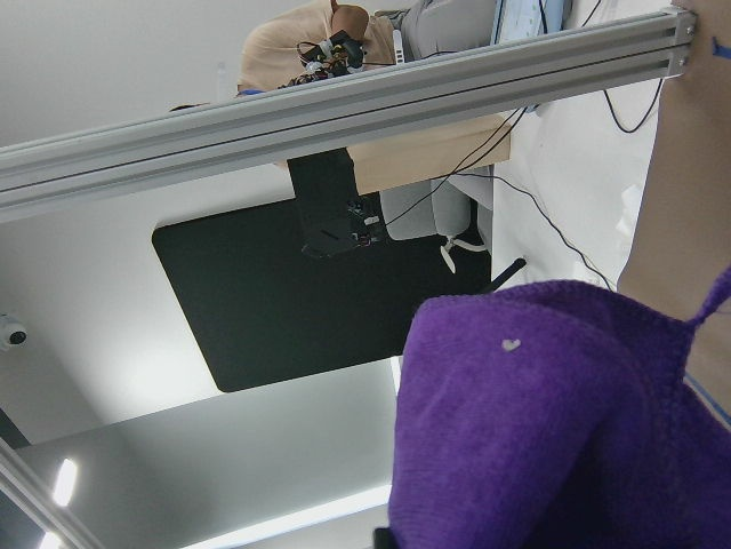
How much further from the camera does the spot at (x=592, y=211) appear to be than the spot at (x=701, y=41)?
48.4 cm.
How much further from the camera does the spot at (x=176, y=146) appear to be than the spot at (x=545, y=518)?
36.3 cm.
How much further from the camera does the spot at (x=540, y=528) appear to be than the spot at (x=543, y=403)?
2.4 cm.
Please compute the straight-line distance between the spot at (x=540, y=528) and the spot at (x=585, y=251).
104.0 cm.
